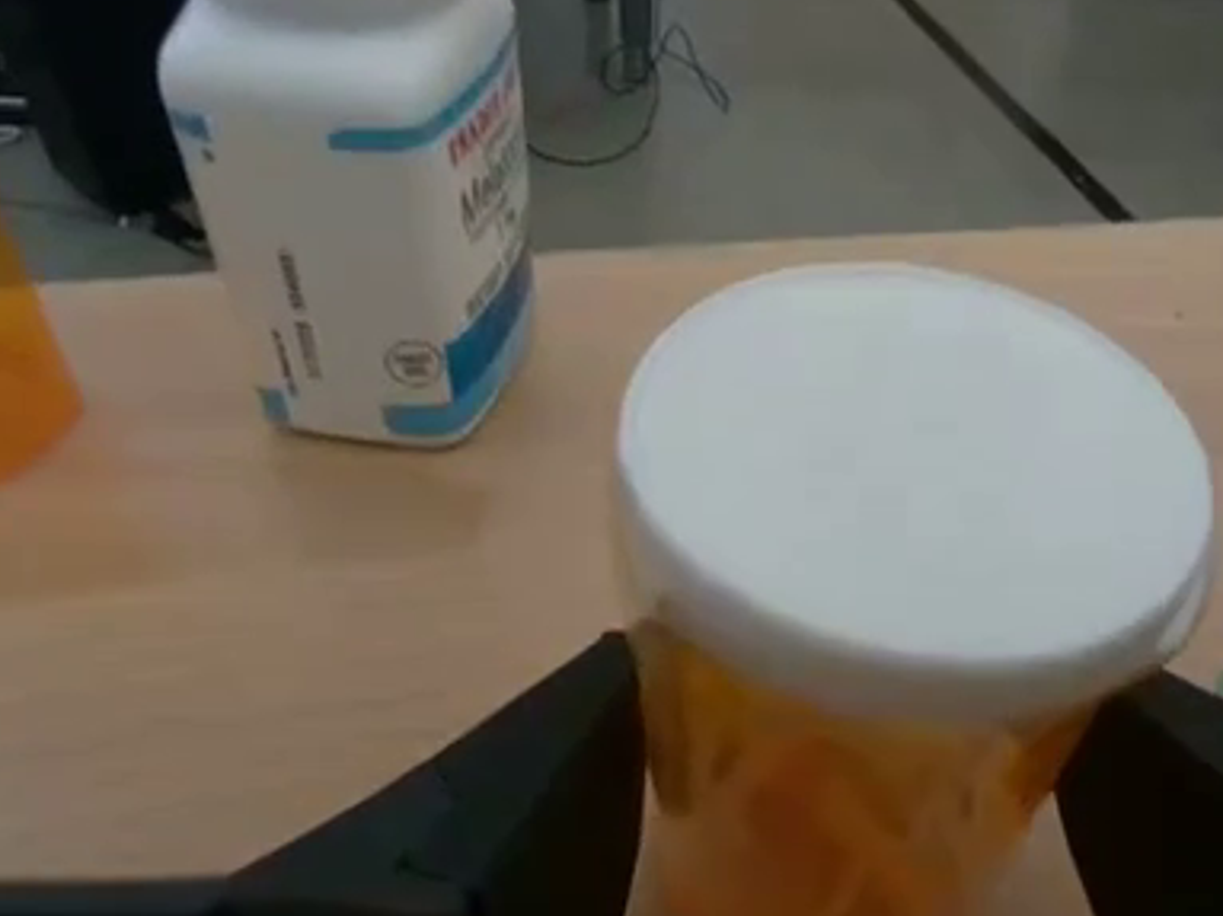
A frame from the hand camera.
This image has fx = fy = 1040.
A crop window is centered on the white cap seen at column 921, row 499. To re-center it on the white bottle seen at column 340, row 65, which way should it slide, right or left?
left

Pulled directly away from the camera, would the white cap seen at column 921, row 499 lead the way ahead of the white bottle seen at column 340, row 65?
no

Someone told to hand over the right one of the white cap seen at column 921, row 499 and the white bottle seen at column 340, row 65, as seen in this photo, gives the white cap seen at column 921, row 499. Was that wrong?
no

